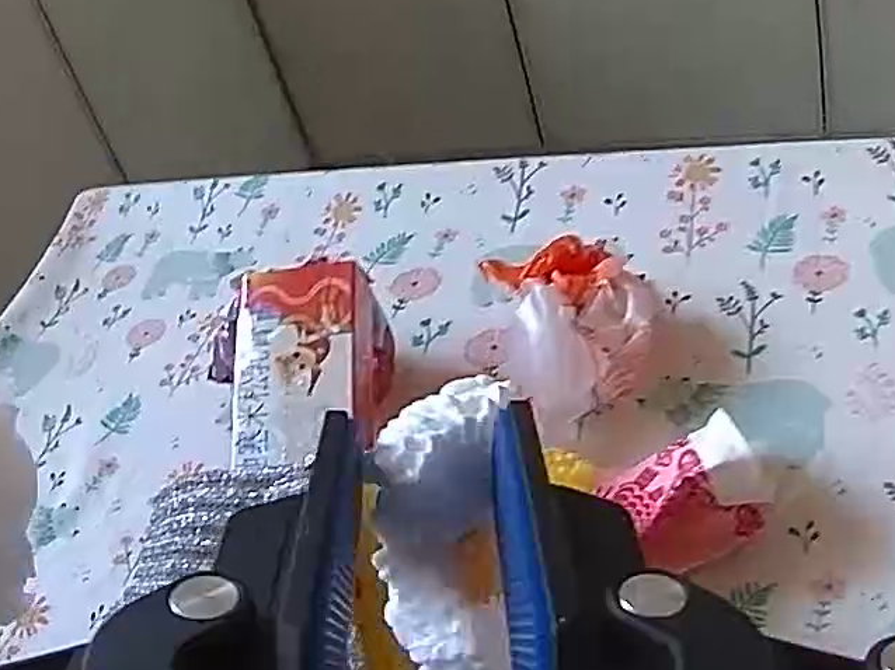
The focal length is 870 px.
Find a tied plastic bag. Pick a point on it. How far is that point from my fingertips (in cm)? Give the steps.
Where the fingertips would meet: pixel (432, 449), depth ≈ 12.9 cm
Tied plastic bag: pixel (588, 321), depth ≈ 28.8 cm
Forward = object depth - fingertip depth = 28.8 - 12.9 = 15.9 cm
Right of the fingertips ≈ 5.4 cm
Down from the fingertips ≈ 0.1 cm
Distance = sqrt(forward^2 + right^2 + down^2) = sqrt(15.9^2 + 5.4^2 + 0.1^2) = 16.8 cm
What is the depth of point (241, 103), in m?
1.225
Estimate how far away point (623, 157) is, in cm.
39.7
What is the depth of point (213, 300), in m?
0.417
